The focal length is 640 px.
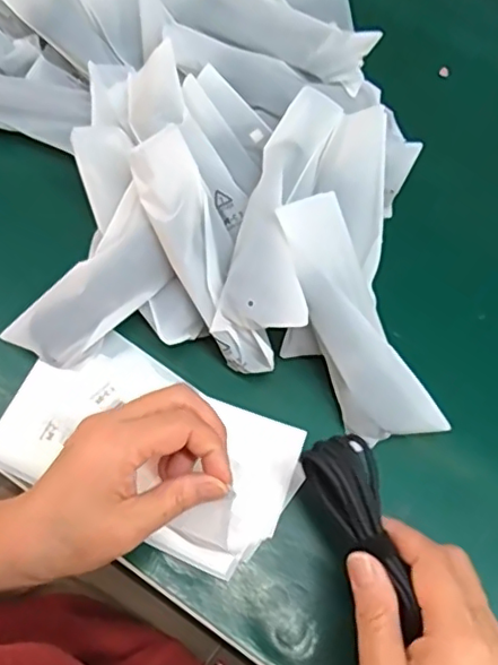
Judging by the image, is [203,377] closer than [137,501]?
No

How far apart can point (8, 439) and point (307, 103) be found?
0.273 meters

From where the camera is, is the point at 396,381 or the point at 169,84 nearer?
the point at 396,381

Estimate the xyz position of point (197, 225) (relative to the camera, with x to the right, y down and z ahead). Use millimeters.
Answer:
(-30, -61, 369)

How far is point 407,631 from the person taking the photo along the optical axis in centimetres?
28.8

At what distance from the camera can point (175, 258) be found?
14.57 inches

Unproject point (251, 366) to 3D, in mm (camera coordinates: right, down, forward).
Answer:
(1, 21, 389)

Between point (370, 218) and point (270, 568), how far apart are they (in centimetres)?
22.2

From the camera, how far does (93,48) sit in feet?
1.471

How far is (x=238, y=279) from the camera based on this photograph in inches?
14.37

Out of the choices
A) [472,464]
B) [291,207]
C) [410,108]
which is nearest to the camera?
[291,207]

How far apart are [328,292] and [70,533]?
0.187 m

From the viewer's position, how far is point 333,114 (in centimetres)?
39.9

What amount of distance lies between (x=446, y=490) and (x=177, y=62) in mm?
319

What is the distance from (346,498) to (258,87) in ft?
0.891

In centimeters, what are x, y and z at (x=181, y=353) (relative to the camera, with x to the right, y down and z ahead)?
(-4.4, 1.4, 41.2)

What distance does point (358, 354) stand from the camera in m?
0.369

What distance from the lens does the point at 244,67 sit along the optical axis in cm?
42.6

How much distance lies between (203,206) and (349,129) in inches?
4.03

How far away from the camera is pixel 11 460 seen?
1.249 ft

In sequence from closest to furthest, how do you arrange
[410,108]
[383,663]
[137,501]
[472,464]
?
[383,663] → [137,501] → [472,464] → [410,108]

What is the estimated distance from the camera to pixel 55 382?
0.400m

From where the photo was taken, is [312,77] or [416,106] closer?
[312,77]
